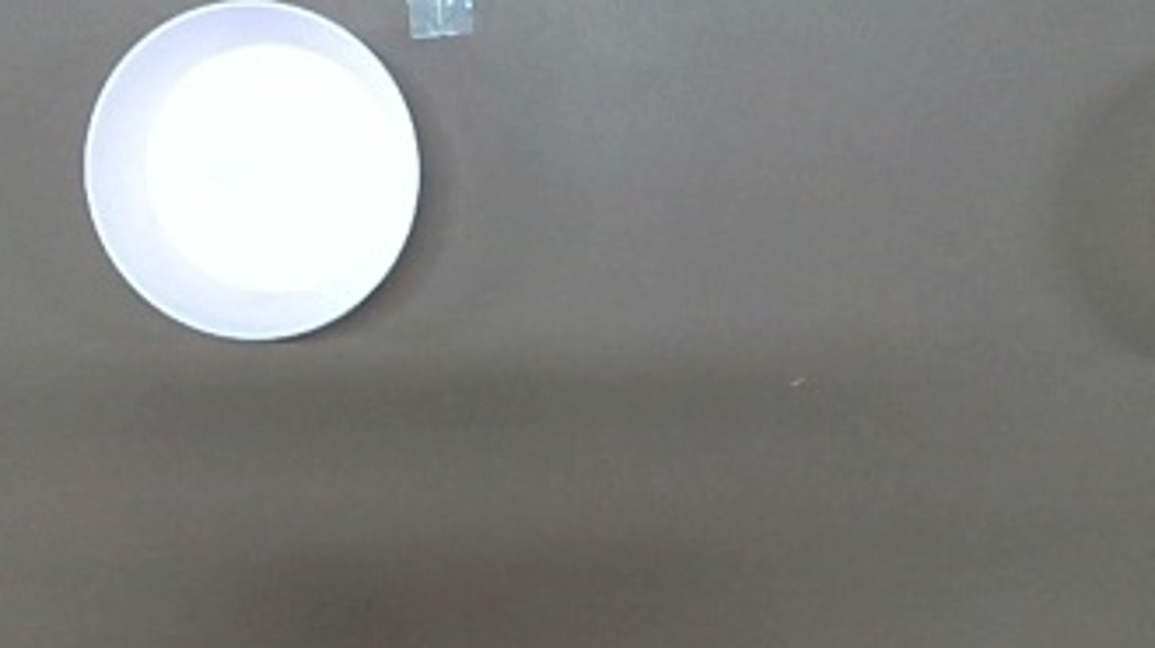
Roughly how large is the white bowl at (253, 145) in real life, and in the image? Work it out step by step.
Physical size ≈ 12.3 cm
Edge pixels: (252, 1), (252, 338)
Size in the image = 338 - 1 = 337 px
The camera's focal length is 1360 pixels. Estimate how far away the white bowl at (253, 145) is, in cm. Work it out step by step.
Depth = focal length · physical size / size in the image = 1360 · 12.3 / 337 = 49.6 cm
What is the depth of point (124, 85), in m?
0.493
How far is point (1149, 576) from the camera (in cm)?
53.3
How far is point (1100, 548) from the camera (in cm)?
53.2
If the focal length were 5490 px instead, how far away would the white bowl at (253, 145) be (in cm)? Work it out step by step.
Depth = focal length · physical size / size in the image = 5490 · 12.3 / 337 = 200.4 cm
